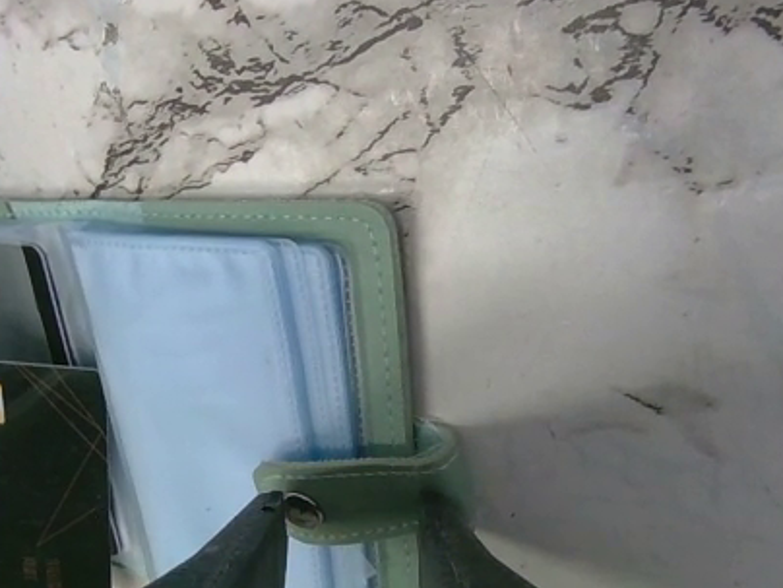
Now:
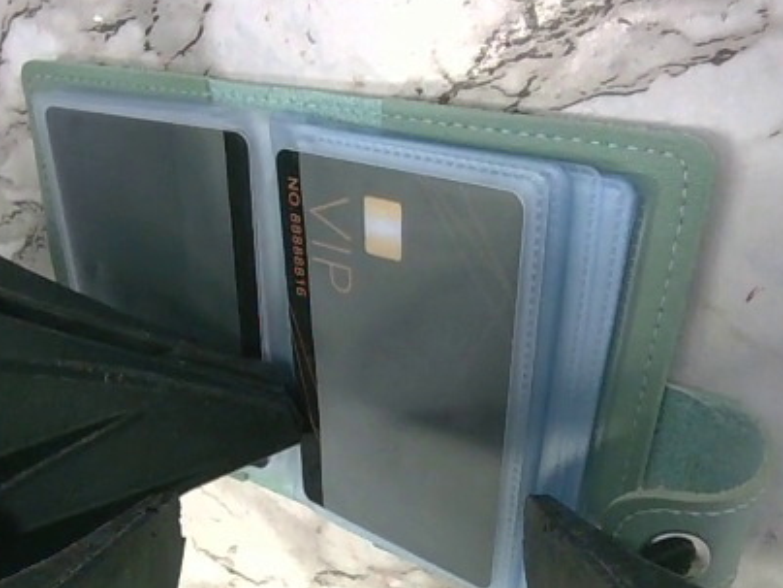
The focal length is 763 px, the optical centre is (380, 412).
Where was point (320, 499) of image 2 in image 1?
moved
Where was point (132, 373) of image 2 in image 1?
moved
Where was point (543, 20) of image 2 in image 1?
[135, 134]
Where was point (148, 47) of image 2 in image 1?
out of view
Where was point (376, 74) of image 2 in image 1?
[46, 181]
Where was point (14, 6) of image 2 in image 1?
out of view
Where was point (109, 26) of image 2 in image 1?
out of view
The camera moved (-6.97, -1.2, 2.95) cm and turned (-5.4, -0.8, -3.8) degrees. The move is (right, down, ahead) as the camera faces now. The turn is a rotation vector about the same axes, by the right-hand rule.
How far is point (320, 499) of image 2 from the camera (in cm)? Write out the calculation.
In image 1: it moved, so can't triangulate
Depth by eye ≈ 18.8 cm
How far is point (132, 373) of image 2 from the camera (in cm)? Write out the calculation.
In image 1: it moved, so can't triangulate
Depth by eye ≈ 15.4 cm
